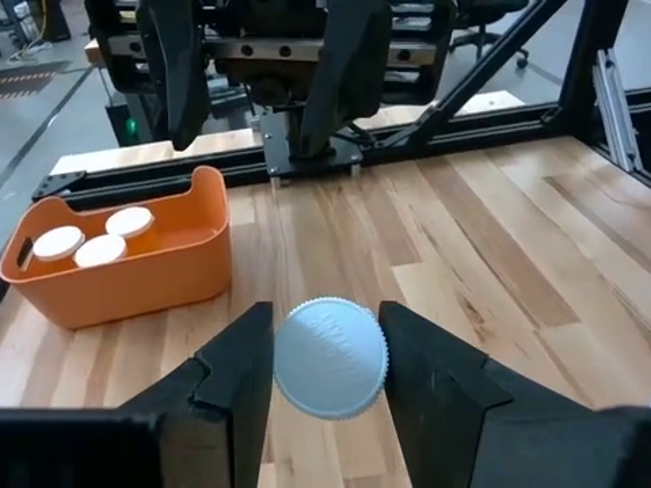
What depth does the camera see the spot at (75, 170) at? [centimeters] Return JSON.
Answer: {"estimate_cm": 62.9}
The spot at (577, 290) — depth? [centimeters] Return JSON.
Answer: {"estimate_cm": 40.0}
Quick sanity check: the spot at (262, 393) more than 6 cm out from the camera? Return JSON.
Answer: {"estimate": true}
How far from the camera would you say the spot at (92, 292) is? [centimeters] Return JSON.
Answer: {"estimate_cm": 36.3}
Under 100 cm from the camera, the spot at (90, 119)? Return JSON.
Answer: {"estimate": false}
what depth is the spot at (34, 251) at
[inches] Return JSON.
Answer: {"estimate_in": 15.1}
